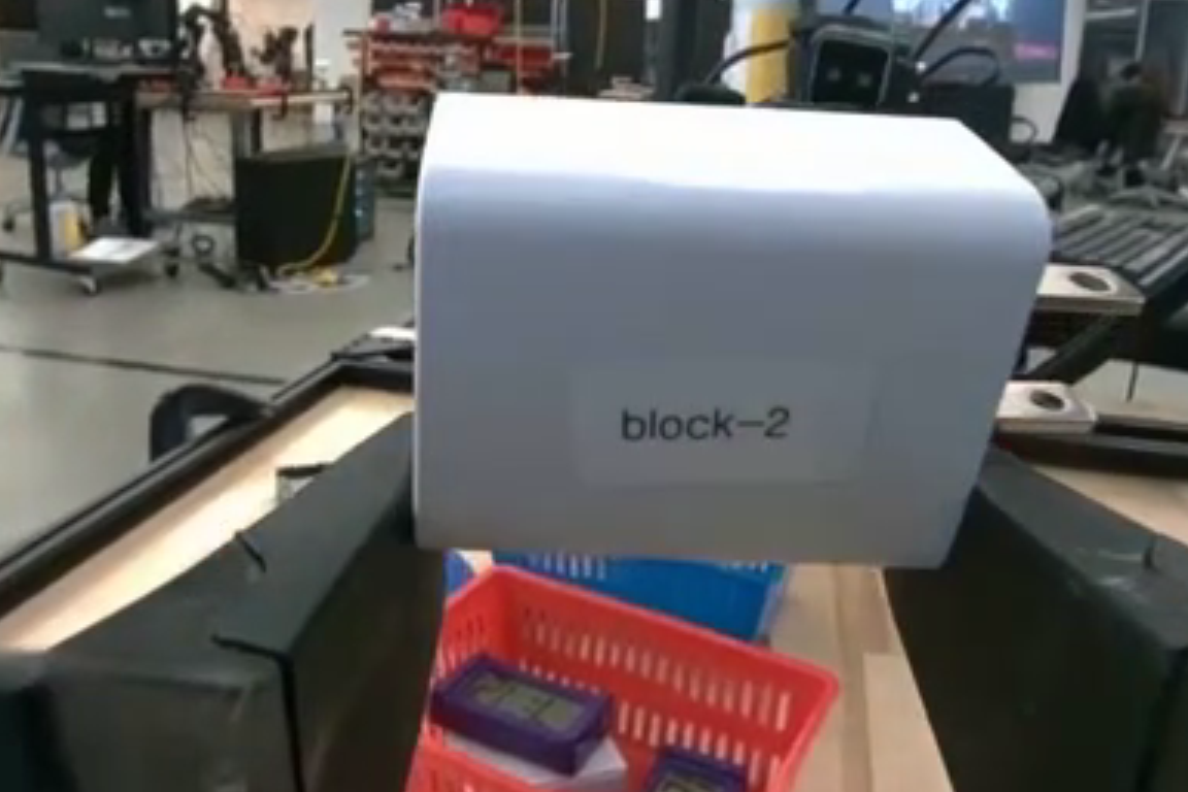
**gripper aperture needed for the white block at (722, 326)? In centimetres, please. Reply in plain English.**
The breadth of the white block at (722, 326) is about 4.4 cm.

**Estimate the camera's range to the white block at (722, 326). In centimetres, please. Reply in plain English.**
Along the camera's viewing axis, the white block at (722, 326) is 7.3 cm out.

